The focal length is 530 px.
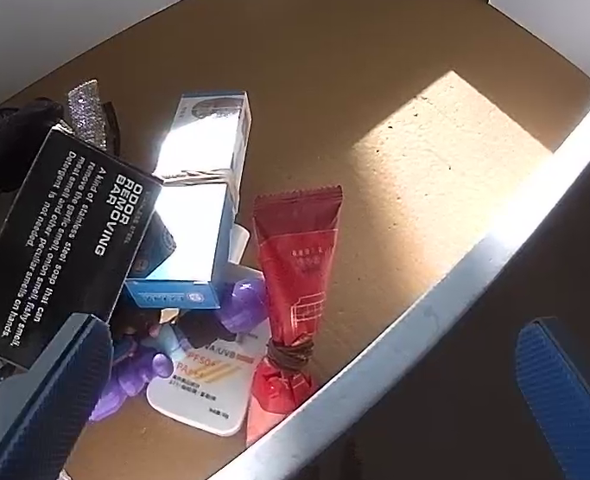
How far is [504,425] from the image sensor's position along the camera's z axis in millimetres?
255

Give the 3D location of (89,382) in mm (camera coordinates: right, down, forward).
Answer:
(-42, 31, 102)

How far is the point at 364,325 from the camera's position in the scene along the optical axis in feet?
0.90

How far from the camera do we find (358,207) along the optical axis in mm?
305

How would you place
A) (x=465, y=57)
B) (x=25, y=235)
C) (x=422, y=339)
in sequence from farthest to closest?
(x=465, y=57), (x=25, y=235), (x=422, y=339)

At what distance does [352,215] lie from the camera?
0.30m

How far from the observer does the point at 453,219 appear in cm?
30.3

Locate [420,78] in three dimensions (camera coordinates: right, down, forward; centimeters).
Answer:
(8.7, -11.1, 34.9)

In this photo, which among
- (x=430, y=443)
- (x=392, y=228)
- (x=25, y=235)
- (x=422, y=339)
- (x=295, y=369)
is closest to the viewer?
(x=422, y=339)

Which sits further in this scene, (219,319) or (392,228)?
(392,228)

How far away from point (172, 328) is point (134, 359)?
23mm

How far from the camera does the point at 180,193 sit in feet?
0.83

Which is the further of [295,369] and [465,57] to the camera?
[465,57]

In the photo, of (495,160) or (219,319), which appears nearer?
(219,319)

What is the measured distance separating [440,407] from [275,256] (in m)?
0.13

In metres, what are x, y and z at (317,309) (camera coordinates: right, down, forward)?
(0.009, 0.028, 0.217)

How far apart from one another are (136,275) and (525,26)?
1.155 feet

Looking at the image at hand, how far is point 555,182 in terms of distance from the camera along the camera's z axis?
0.20 metres

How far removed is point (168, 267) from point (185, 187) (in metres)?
0.05

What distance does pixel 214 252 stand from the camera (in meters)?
0.23

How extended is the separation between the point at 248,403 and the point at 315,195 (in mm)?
102

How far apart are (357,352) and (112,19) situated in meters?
0.28

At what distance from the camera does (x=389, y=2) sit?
38.4cm
